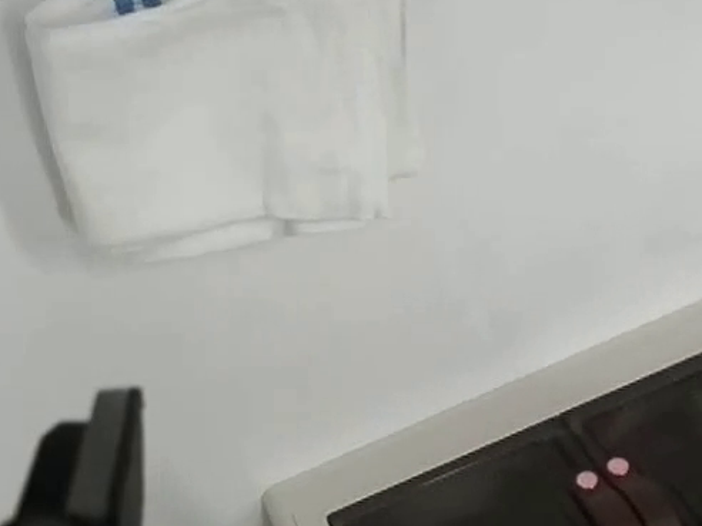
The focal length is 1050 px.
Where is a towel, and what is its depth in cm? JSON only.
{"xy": [219, 54], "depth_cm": 52.4}
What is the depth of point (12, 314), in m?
0.67
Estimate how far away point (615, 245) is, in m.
0.78
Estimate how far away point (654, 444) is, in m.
0.78
